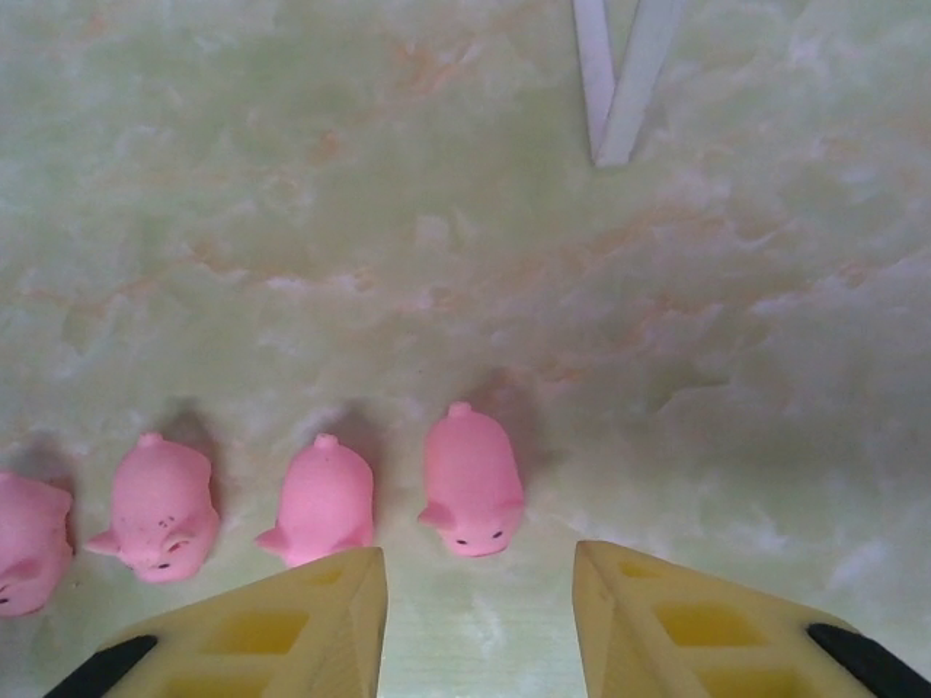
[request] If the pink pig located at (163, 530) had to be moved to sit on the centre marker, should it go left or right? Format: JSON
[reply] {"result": "right"}
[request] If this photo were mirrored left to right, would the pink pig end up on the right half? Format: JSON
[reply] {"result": "yes"}
